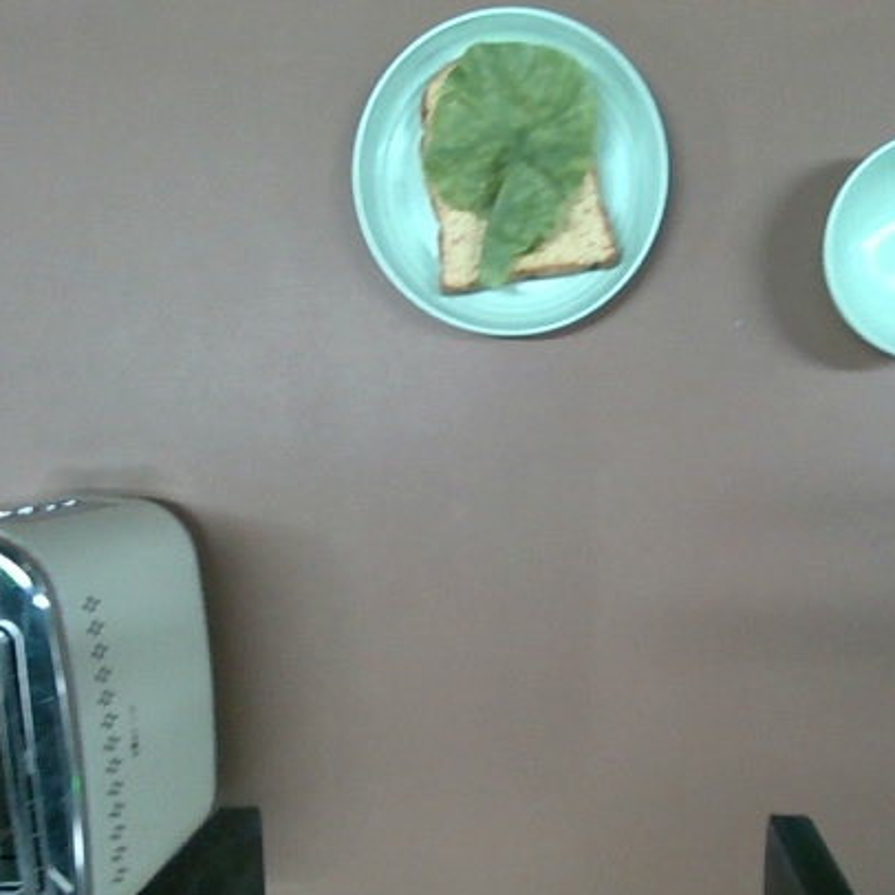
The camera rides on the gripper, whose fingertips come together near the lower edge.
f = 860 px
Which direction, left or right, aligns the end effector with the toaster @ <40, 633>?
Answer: Looks like left.
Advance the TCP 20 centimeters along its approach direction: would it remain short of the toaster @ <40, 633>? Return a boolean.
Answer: true
